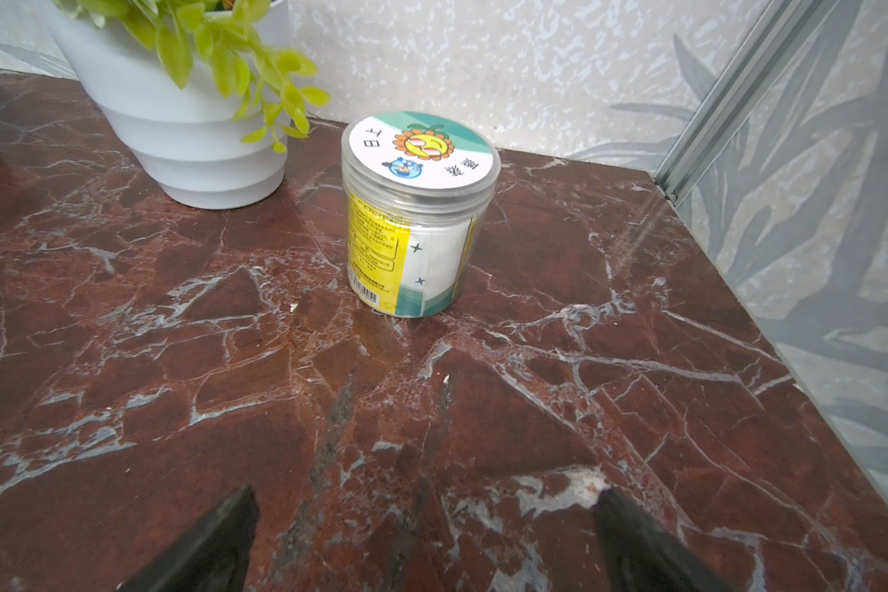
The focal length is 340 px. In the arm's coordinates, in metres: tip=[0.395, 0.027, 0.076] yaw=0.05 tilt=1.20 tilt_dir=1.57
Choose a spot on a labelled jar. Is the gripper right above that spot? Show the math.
Labelled jar: pixel (416, 212)
Going straight down, the gripper lands at: (396, 552)
Offset right in the picture ~ -0.001 m
Offset up in the picture ~ 0.114 m
Picture right, in the arm's axes = (cos(yaw), sin(yaw)) = (cos(0.05), sin(0.05)) = (0.999, 0.050)
Picture up, in the arm's axes = (-sin(yaw), cos(yaw)) = (-0.050, 0.999)
Move = offset right * picture right + offset up * picture up = -0.001 * (0.999, 0.050) + 0.114 * (-0.050, 0.999) = (-0.007, 0.114) m
New position = tip + move = (0.395, 0.027) + (-0.007, 0.114) = (0.388, 0.141) m
Length of the move = sqrt((-0.007)**2 + 0.114**2) = 0.114 m
Lined up (within 0.02 m)? 0.114 >= 0.02, so no
